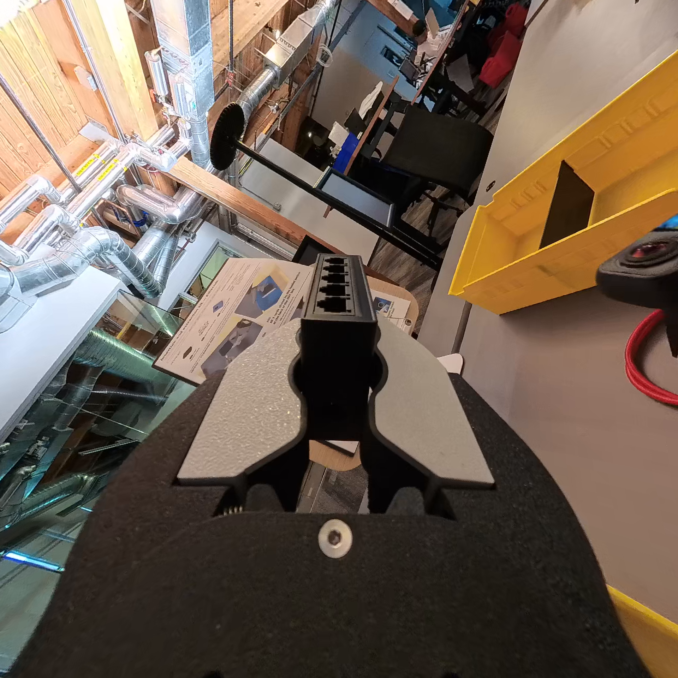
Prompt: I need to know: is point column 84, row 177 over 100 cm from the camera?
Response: Yep.

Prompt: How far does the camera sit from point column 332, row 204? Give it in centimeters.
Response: Approximately 186.4 cm.

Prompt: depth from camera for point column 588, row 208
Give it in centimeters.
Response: Point column 588, row 208 sits about 42.6 cm away.

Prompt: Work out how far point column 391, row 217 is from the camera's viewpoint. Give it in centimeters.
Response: It's about 109.0 cm away.

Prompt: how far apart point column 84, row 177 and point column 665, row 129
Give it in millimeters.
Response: About 3426 mm, straight-line.

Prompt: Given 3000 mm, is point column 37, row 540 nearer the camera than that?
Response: Nope.

